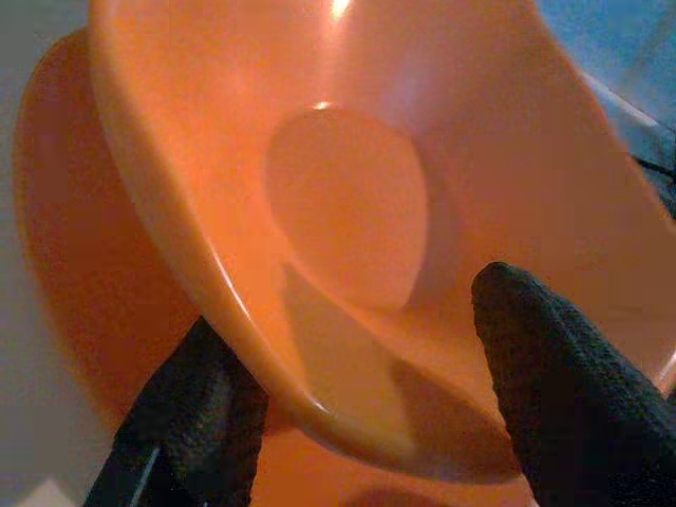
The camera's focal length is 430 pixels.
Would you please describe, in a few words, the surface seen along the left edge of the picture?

A plain grey surface

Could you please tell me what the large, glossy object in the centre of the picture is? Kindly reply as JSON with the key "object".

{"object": "bowl"}

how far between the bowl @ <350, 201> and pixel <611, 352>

around 101 millimeters

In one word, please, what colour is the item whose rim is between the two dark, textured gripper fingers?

Orange

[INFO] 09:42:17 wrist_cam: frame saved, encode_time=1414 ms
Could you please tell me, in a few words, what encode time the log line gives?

1414 ms

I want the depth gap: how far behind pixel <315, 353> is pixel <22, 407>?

around 27 millimeters

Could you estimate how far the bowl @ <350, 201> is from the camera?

around 151 millimeters

